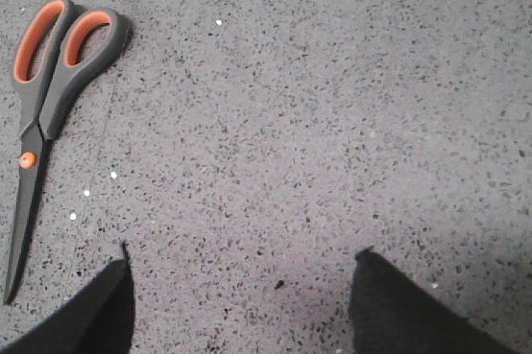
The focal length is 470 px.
* **required TCP move to reach the scissors:** left by 12 centimeters / up by 1 centimeter / forward by 20 centimeters
